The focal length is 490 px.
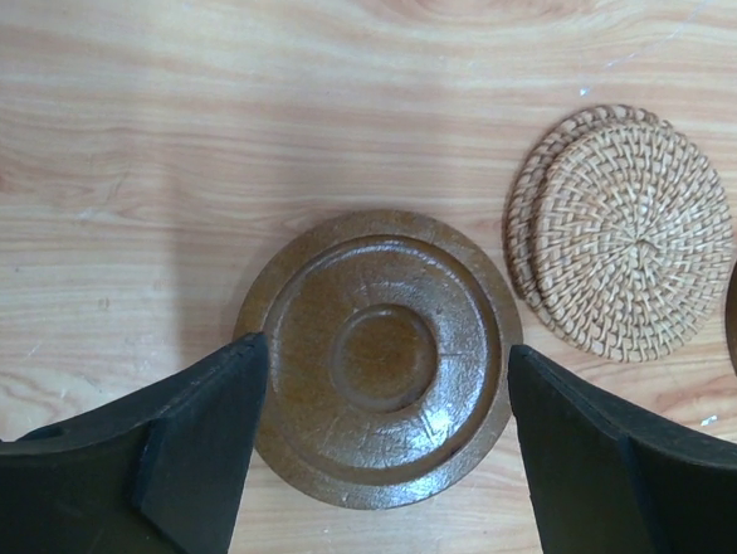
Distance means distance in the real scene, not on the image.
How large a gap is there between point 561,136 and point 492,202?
4.0 centimetres

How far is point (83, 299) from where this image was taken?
0.545ft

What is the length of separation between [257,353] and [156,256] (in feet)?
0.197

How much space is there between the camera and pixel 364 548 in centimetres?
18.6

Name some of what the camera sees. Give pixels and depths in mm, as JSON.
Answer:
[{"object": "light tan woven round coaster", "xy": [626, 234], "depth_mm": 197}, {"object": "wooden table", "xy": [167, 134], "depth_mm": 172}, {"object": "dark brown round wooden coaster", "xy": [381, 360], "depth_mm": 183}]

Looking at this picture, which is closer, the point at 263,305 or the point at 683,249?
the point at 263,305

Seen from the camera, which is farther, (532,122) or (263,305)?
(532,122)

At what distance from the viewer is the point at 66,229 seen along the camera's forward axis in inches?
6.50

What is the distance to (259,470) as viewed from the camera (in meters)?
0.178

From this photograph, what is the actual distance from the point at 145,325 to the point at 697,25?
26.7cm

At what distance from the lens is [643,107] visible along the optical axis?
21.3cm

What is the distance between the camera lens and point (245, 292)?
177mm

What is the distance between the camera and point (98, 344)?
0.167m

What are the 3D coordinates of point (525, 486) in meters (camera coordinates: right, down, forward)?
(0.066, 0.088, 0.201)

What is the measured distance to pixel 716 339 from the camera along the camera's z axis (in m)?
0.222

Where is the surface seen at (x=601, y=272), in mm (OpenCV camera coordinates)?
(94, -2, 194)

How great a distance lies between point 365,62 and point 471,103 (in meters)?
0.045

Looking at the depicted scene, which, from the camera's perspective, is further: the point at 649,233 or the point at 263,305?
the point at 649,233
